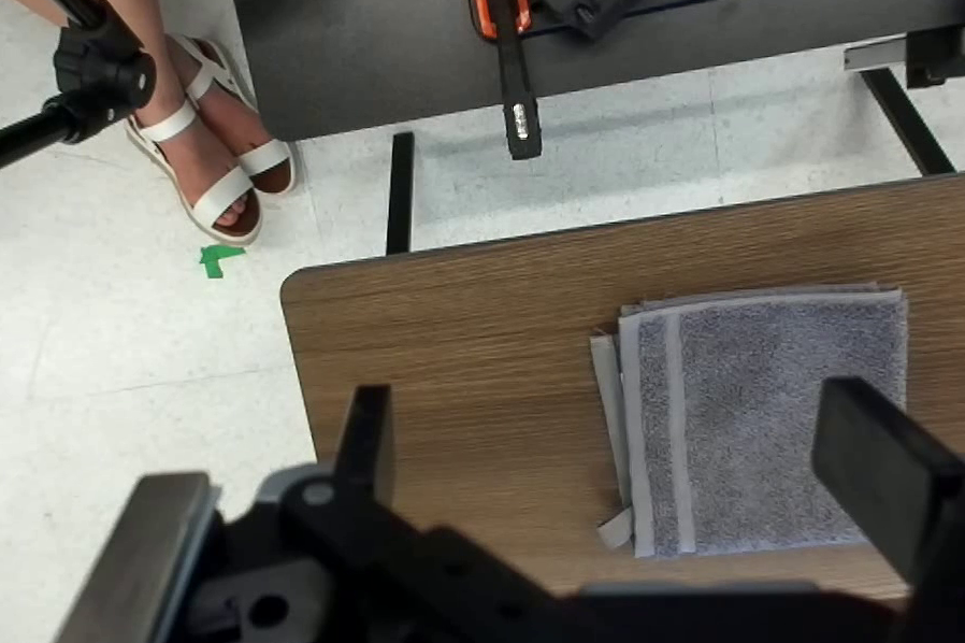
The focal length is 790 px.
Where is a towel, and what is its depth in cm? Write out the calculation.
Location: (746, 419)
Edge pixels: (757, 291), (777, 549)
Span in pixels = √((777 - 757)² + (549 - 291)²) = 259 px
True span ≈ 17.7 cm
Distance from the camera = focal length × true span / span in pixels = 790 × 17.7 / 259 = 54.0 cm
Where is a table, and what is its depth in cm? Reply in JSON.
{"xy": [465, 356], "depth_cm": 54.1}
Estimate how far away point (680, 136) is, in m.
1.168
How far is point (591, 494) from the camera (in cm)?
56.1
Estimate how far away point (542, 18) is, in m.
0.481
